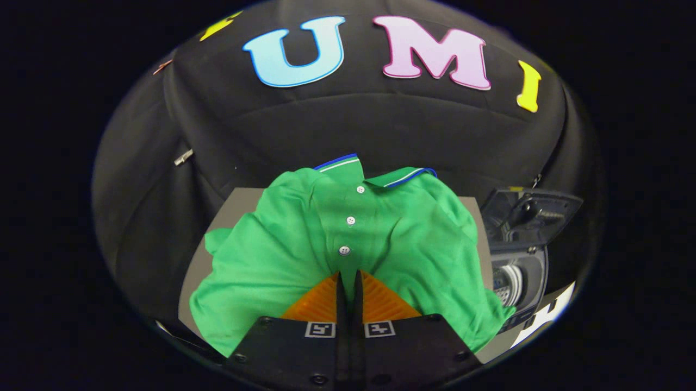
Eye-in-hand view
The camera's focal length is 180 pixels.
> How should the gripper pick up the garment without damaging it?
Pinch a fold of the fabric gently, keeping clear of the buttons, and lift it slowly.
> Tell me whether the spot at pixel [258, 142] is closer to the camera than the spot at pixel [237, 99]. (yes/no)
No.
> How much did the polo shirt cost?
I can't tell the shirt's price from the photo.
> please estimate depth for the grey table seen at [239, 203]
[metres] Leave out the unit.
0.252
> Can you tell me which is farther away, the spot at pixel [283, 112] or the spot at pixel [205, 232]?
spot at pixel [205, 232]
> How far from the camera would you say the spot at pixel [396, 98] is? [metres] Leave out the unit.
0.456
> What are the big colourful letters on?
The letters are on a black cloth backdrop.
